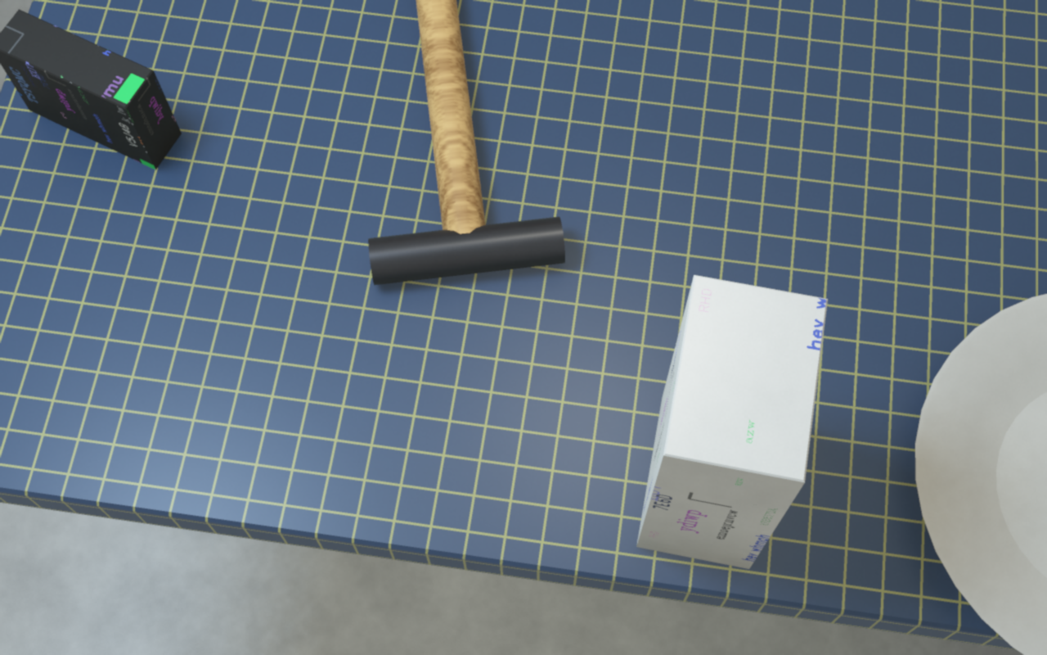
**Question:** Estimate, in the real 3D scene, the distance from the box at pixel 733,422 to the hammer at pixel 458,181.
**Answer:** Somewhere around 26.8 cm.

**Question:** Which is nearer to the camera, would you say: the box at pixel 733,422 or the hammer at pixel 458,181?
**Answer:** The box is closer to the camera.

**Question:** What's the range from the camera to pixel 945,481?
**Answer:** Depth: 72.4 cm.

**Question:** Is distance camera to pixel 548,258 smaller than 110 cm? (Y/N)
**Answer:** Y

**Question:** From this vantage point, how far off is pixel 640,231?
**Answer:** Looks like 80.1 cm.

